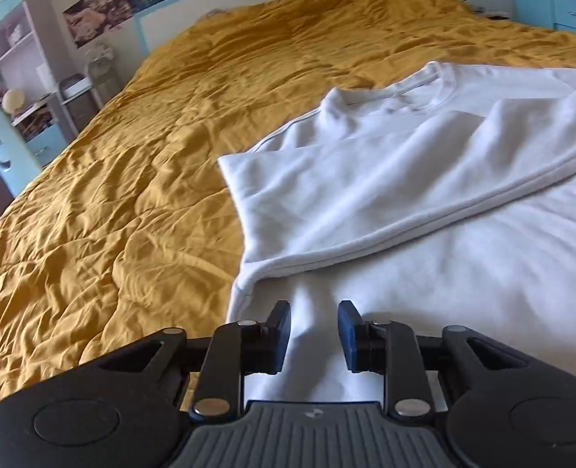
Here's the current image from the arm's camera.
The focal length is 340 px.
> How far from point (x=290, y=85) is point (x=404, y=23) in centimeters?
about 86.1 centimetres
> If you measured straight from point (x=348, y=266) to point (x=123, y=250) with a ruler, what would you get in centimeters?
about 22.2 centimetres
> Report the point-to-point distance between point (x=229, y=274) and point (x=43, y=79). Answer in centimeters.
about 198.4 centimetres
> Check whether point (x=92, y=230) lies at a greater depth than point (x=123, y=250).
yes
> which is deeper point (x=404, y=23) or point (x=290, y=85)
point (x=404, y=23)
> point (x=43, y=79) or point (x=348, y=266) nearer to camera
point (x=348, y=266)
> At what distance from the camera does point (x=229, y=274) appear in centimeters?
about 23.2 centimetres
